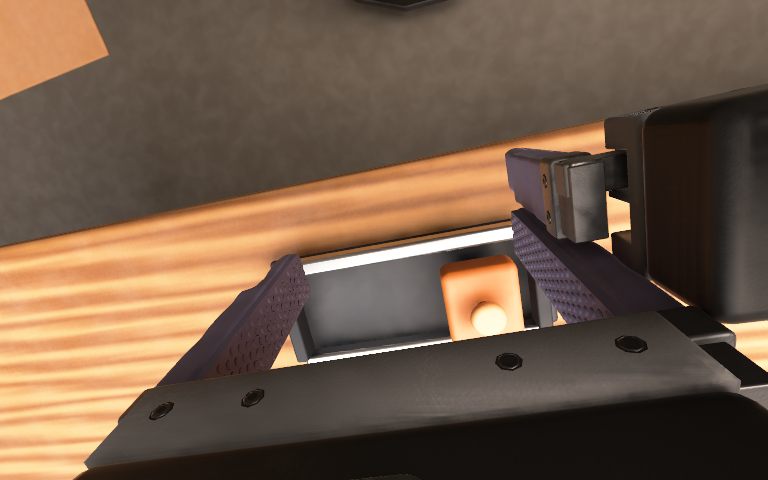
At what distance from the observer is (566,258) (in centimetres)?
11.7

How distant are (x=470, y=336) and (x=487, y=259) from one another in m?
0.053

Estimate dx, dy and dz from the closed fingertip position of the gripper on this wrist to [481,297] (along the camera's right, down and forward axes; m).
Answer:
(0.053, 0.031, 0.047)

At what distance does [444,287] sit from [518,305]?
0.049 metres

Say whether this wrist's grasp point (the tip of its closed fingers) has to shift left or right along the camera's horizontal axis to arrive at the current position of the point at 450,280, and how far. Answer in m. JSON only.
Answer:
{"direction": "right", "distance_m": 0.033}

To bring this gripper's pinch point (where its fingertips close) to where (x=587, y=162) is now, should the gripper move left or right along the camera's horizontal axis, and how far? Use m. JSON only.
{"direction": "right", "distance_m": 0.049}

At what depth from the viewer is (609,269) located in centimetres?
10.4

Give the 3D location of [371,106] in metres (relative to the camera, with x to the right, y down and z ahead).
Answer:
(-0.034, -0.361, 0.959)

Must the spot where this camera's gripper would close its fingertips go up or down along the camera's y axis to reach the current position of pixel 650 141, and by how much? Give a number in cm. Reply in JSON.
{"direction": "up", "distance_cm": 3.1}

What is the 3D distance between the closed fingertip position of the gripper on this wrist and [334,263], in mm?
93

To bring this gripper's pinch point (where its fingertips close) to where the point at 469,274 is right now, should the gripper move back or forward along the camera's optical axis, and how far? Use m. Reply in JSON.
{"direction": "forward", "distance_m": 0.044}

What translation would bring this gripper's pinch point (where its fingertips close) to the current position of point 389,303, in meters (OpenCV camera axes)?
(-0.006, 0.044, 0.102)

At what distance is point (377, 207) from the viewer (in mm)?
279

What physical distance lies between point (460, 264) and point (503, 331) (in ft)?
0.173

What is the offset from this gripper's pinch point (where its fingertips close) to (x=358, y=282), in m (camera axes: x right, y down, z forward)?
(-0.031, 0.027, 0.100)

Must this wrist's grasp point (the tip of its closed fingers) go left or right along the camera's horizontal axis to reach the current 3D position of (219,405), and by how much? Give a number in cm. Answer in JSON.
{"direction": "left", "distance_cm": 4.4}

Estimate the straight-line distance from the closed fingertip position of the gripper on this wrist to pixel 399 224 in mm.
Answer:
98

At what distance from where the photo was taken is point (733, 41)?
2.778 feet

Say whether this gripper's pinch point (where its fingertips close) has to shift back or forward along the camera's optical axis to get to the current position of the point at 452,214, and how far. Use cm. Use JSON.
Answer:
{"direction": "forward", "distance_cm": 9.0}

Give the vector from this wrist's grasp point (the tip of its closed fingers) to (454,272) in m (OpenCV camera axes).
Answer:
(0.035, 0.014, 0.047)
